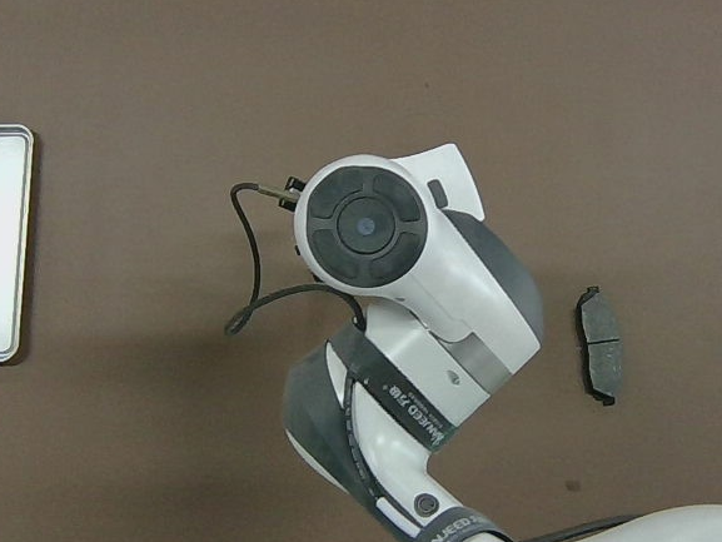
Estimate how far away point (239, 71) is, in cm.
90.0
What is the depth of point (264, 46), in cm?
90.3
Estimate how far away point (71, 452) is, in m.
0.84
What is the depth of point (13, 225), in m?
0.86
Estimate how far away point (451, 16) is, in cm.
91.8
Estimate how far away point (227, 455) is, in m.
0.85
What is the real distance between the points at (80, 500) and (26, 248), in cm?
25.6
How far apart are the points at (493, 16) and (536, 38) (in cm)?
5.1
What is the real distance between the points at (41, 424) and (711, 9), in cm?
81.3
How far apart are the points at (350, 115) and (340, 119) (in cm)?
1.1
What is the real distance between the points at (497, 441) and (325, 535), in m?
0.19
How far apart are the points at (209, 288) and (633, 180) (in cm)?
45.1
